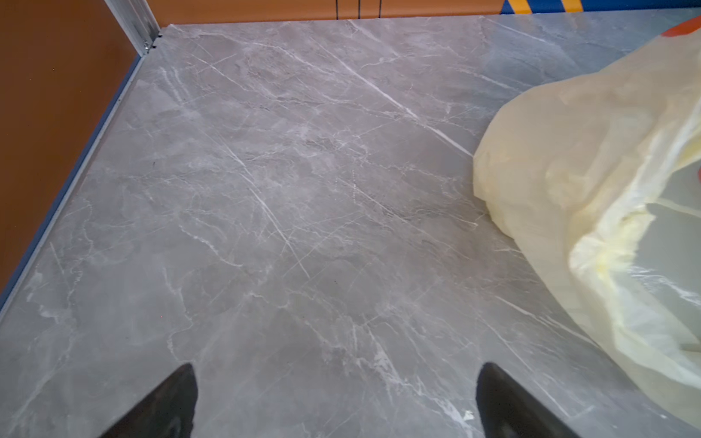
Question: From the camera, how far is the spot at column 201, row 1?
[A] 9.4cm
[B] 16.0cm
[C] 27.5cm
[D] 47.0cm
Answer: [D]

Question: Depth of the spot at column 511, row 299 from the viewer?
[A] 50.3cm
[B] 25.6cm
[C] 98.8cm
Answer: [B]

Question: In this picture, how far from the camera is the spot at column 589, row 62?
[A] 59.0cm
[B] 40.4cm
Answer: [B]

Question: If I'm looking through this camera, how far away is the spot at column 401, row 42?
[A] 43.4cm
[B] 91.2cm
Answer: [A]

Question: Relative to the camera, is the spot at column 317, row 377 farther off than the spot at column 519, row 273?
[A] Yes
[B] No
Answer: [B]

